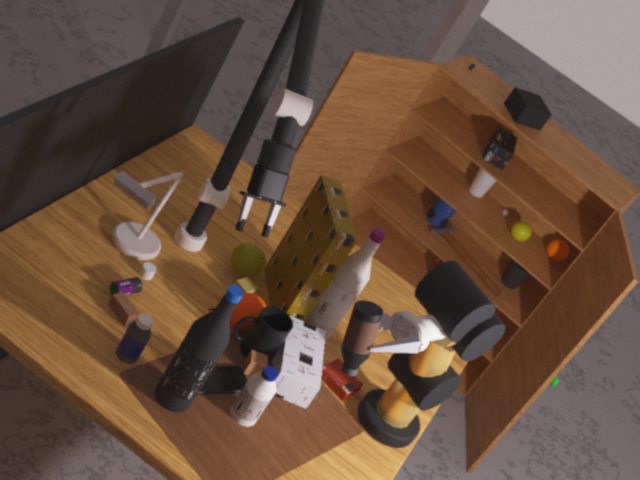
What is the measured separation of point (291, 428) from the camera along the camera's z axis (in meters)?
2.223

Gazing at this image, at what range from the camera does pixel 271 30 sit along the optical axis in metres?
5.008

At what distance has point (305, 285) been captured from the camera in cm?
234.9

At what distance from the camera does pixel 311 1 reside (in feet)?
7.054

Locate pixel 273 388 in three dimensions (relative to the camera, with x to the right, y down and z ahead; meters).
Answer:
(-0.090, 0.288, 2.128)

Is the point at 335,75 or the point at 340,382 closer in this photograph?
the point at 340,382

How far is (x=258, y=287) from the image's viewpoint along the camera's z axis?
2.519m

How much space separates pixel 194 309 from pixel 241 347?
0.438 feet

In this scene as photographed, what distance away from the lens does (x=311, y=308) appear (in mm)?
2398

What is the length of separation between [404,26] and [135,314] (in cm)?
389.7

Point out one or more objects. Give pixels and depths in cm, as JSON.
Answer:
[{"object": "box", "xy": [311, 250], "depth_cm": 236.1}]

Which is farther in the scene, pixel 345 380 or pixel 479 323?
pixel 345 380

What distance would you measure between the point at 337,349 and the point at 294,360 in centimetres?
22.6

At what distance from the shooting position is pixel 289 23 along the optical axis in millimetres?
2266

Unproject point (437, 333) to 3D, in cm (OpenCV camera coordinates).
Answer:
(22.2, 17.6, 206.7)

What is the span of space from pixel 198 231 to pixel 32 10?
80.94 inches

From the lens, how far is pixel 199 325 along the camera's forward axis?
2008 millimetres

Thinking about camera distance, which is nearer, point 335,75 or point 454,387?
point 454,387
